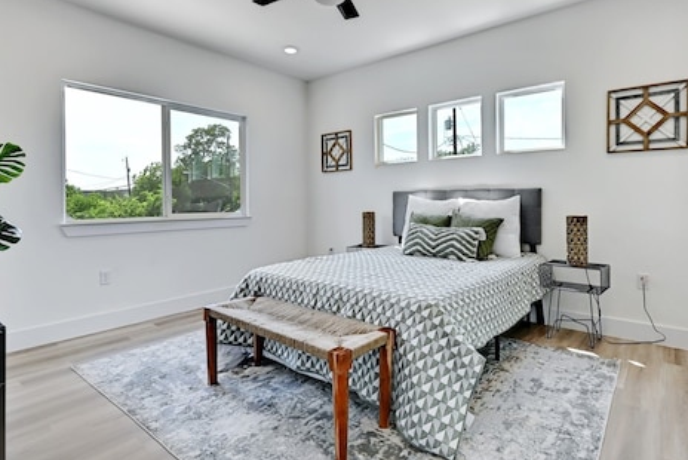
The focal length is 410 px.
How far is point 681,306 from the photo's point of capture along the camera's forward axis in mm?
2897

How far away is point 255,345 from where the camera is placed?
9.08 ft

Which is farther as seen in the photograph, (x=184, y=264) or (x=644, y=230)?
(x=184, y=264)

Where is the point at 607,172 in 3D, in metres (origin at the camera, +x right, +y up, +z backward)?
(2.04, 0.45, -3.11)

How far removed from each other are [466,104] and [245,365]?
9.85 ft

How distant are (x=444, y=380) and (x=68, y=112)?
344 centimetres

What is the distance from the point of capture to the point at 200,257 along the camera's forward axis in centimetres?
425

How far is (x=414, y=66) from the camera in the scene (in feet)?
13.8

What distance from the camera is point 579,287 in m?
3.00

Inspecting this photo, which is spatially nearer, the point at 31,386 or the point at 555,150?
the point at 31,386

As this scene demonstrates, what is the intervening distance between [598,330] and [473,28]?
2.75 metres

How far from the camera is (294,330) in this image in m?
2.06

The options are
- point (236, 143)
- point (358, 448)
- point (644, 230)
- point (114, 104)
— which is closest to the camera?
point (358, 448)

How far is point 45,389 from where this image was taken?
2.50 metres

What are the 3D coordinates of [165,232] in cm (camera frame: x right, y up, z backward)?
(-168, -1, -395)

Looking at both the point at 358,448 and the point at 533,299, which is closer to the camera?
the point at 358,448

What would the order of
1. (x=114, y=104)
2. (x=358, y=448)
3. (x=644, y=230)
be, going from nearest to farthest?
1. (x=358, y=448)
2. (x=644, y=230)
3. (x=114, y=104)

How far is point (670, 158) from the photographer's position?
9.34 ft

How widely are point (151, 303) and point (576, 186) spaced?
381cm

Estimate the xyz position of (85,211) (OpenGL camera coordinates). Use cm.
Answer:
(-213, 16, -347)

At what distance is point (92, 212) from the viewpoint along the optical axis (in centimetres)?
352

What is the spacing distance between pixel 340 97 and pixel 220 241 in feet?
7.16

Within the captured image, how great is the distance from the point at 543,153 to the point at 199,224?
3.30 metres
